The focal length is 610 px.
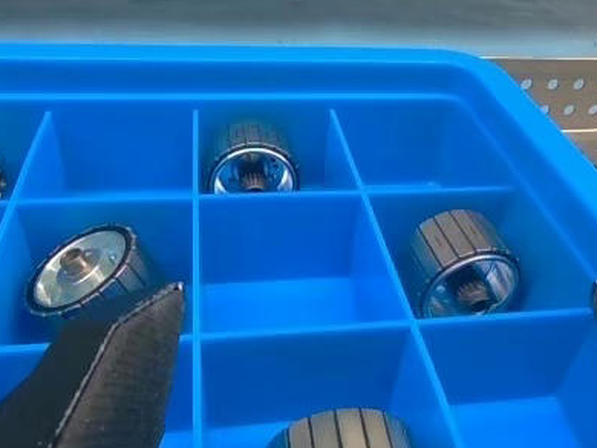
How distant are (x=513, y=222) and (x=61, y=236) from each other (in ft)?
0.466

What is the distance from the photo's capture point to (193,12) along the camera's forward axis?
453 millimetres

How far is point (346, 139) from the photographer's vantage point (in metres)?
0.236

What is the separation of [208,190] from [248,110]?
34 millimetres

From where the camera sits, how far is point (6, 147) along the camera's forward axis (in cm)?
21.9

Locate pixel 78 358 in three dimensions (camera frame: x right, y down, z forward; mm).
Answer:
(-26, 16, 71)

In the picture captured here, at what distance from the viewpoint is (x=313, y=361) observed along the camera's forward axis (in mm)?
148

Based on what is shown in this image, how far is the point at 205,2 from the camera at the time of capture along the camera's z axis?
0.469 metres

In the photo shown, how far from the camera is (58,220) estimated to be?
18.2 cm

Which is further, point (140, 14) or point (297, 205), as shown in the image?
point (140, 14)

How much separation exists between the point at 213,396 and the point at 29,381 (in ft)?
0.282

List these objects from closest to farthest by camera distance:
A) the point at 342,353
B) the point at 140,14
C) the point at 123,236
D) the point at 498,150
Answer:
1. the point at 342,353
2. the point at 123,236
3. the point at 498,150
4. the point at 140,14

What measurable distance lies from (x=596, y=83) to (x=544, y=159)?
0.196m

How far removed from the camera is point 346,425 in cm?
12.7

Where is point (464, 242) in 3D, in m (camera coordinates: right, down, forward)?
(0.050, 0.006, 0.179)

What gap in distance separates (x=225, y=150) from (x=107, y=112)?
44 mm

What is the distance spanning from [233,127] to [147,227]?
5.6 centimetres

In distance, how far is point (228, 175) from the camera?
21.6cm

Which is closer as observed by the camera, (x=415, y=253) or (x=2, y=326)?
(x=2, y=326)

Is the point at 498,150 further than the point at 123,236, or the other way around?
the point at 498,150

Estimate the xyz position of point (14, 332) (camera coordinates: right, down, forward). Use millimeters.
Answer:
(-78, 30, 166)

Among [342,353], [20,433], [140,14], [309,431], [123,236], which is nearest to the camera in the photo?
[20,433]

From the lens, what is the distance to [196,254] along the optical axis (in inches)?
6.59
